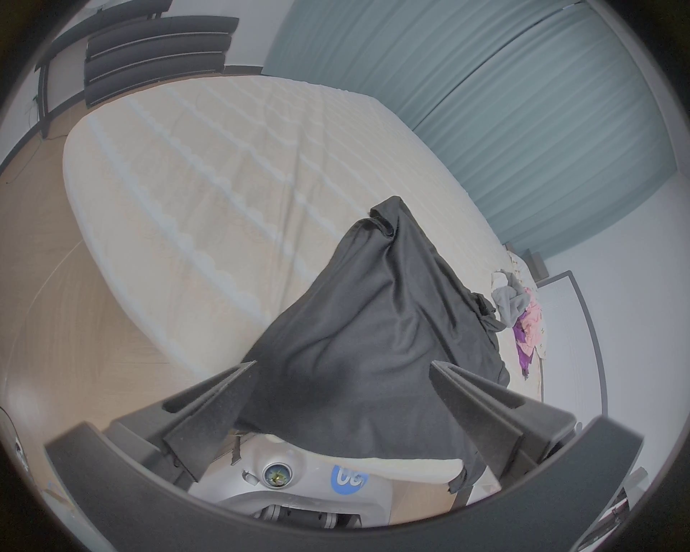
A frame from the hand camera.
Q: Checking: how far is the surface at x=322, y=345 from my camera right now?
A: 6.7 inches.
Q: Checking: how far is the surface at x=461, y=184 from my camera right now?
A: 50.9 inches.
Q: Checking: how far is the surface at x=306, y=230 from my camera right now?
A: 8.7 inches.
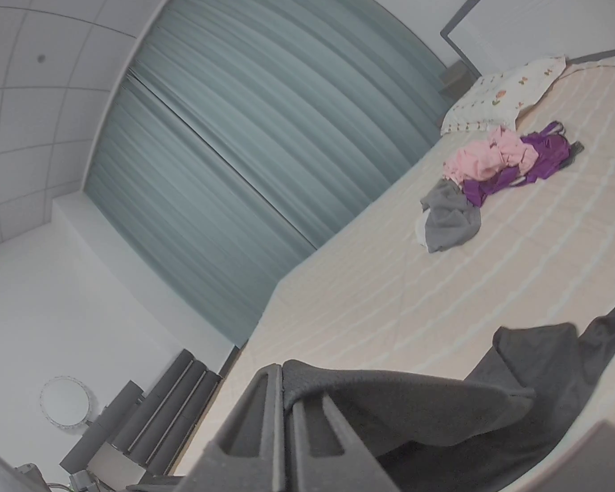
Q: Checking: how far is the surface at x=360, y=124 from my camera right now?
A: 60.8 inches.
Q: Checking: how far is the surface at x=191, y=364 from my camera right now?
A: 82.3 inches.
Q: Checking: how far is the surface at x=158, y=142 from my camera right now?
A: 69.9 inches.
